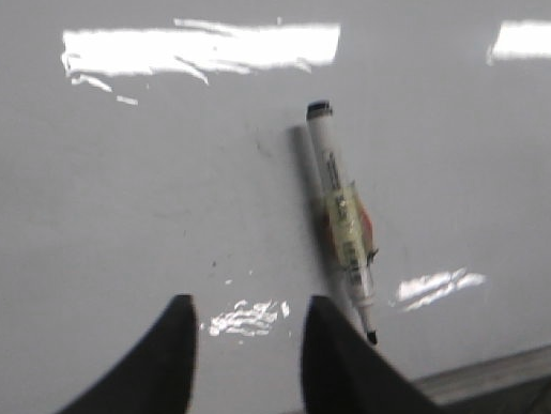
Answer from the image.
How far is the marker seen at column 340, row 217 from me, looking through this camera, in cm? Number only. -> 27.6
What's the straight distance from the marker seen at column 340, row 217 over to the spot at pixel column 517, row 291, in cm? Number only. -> 14.3
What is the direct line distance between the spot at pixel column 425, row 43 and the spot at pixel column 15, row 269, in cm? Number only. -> 26.7
